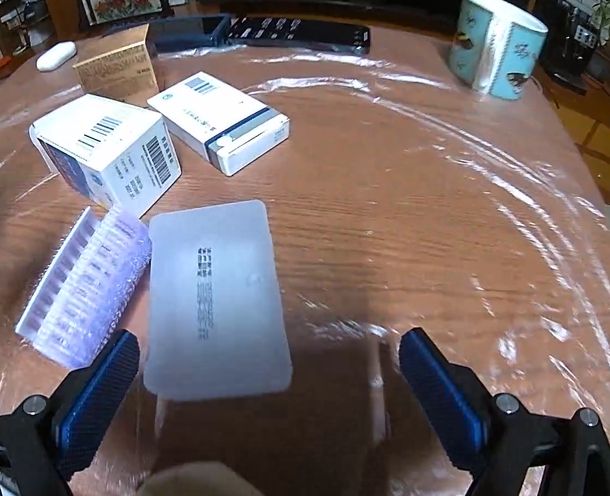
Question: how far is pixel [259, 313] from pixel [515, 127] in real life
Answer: Estimated: 25.9 centimeters.

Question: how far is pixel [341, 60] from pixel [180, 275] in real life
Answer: Estimated: 24.0 centimeters.

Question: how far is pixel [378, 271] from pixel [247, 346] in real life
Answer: Estimated: 7.5 centimeters.

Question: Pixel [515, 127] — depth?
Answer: That's 23.3 centimeters.

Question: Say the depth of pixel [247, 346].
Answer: It's 11.3 centimeters away.

